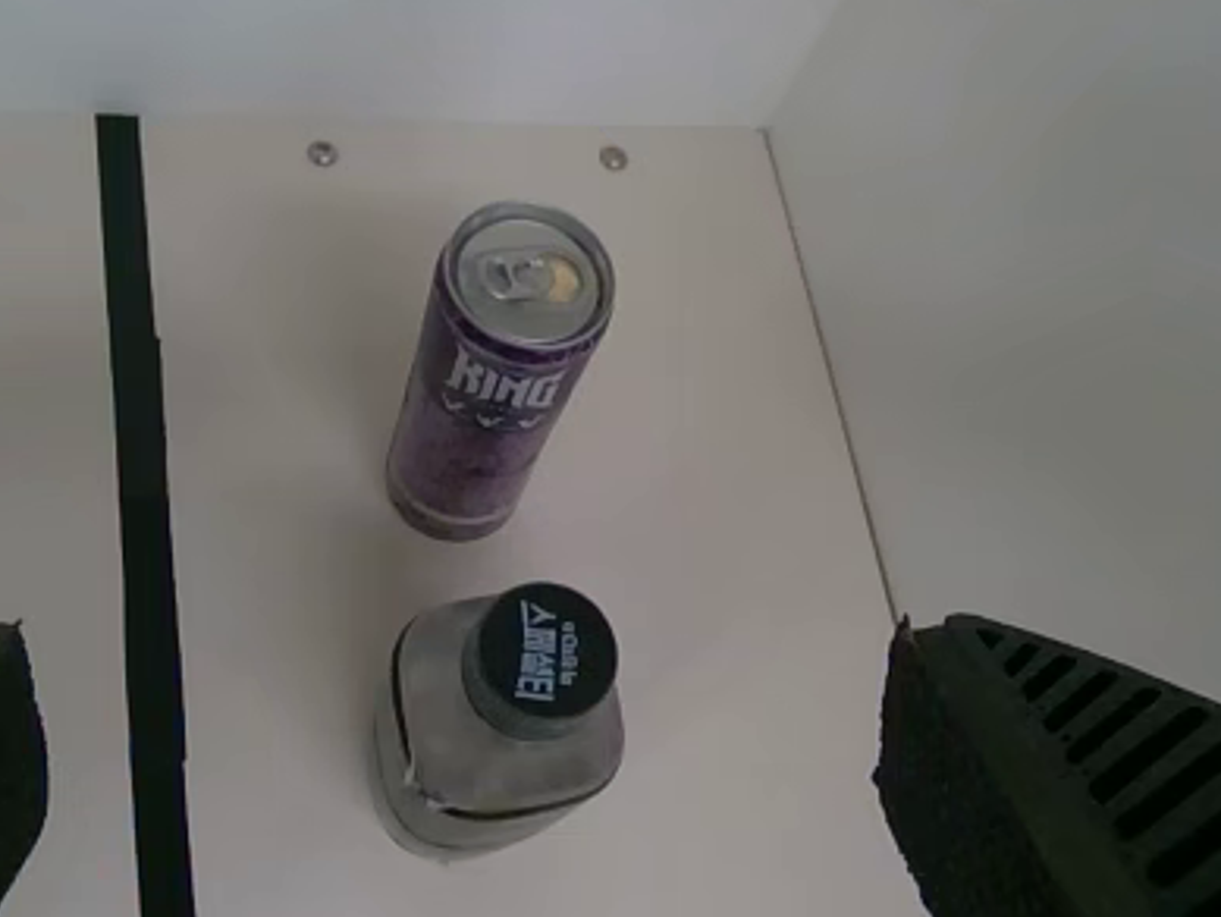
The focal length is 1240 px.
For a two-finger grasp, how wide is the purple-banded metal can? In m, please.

Looks like 0.053 m.

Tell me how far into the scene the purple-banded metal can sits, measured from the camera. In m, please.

Looks like 0.378 m.

